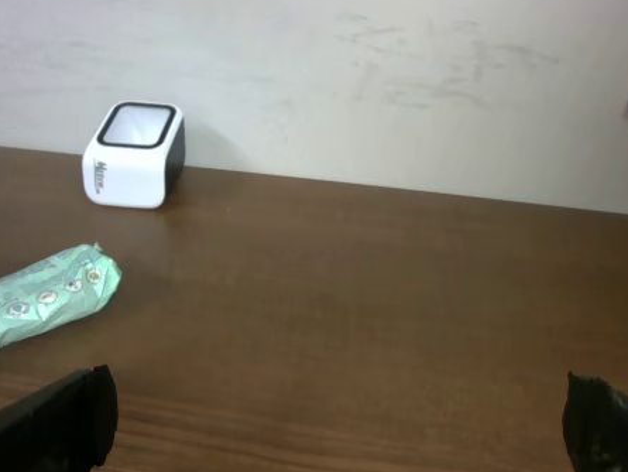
What distance is the spot at pixel (x=52, y=284) from the camera at (mm)?
344 millimeters

Between the spot at pixel (x=215, y=459) and the spot at pixel (x=336, y=58), which is at greater depth?
the spot at pixel (x=336, y=58)

How far does the spot at pixel (x=52, y=284) sit from the spot at pixel (x=178, y=75) (mm)?
345 millimeters

Give the depth of the spot at pixel (x=202, y=20) relative to the camera. Give it in mm.
555 millimeters

How far back from the lens is the spot at pixel (x=424, y=385) (mm)?
326 millimeters

